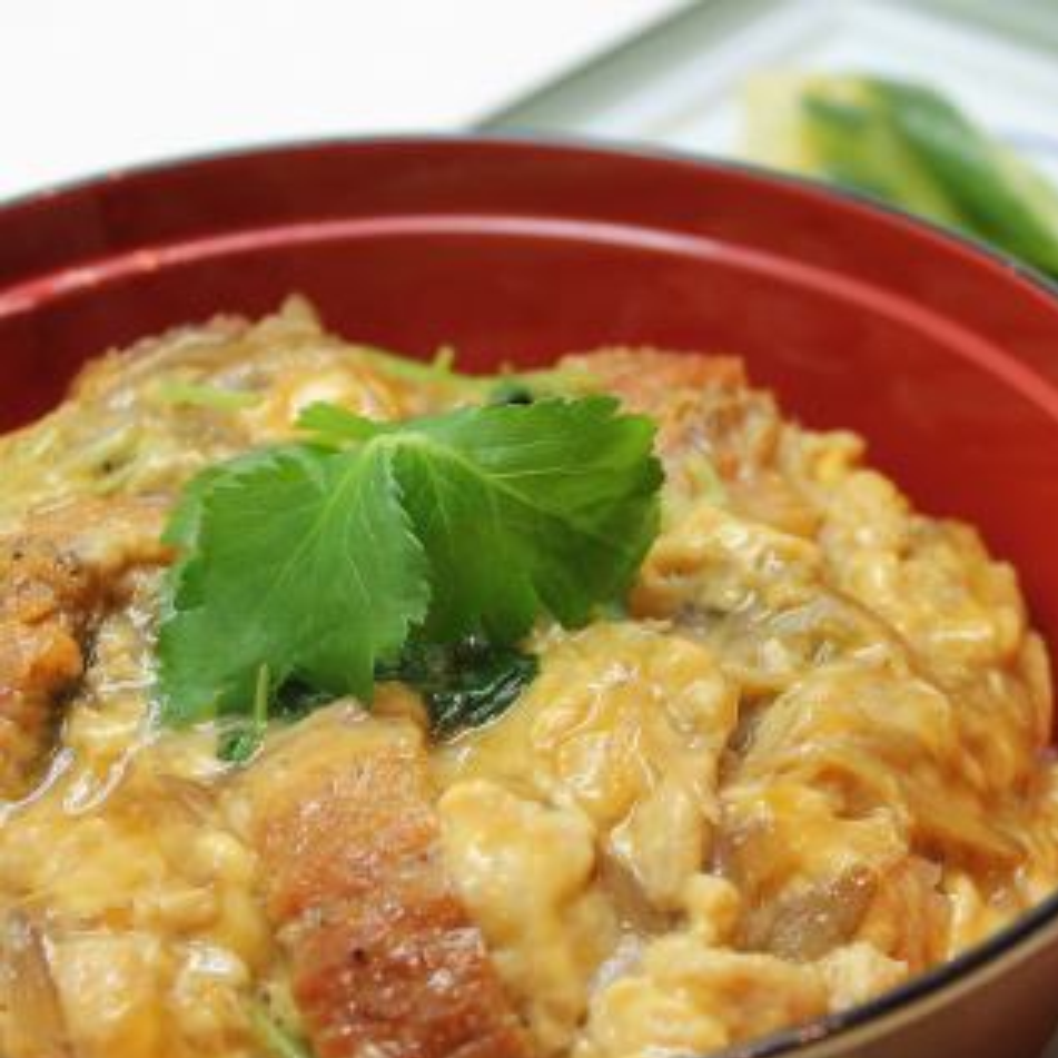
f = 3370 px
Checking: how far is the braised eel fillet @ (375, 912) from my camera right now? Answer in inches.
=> 11.8 in
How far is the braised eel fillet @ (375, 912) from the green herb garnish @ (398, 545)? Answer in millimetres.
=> 37 mm
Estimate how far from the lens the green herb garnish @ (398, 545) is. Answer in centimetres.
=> 31.5 cm
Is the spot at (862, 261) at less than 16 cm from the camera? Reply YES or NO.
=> NO
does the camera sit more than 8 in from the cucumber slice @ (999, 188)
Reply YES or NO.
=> YES
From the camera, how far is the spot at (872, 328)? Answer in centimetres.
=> 36.8 cm
